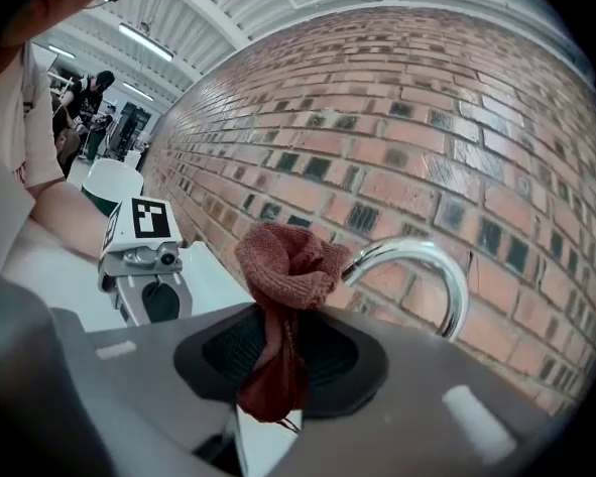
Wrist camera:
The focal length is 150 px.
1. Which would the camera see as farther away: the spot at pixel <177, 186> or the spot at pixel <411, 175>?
the spot at pixel <177, 186>
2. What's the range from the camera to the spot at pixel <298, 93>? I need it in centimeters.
34.1 cm
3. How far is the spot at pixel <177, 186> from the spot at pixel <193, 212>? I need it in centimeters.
30.7 cm
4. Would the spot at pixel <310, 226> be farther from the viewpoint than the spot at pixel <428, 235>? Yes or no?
yes
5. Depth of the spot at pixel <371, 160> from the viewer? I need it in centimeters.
23.5 cm
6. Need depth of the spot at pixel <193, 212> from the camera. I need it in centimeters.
47.3 cm
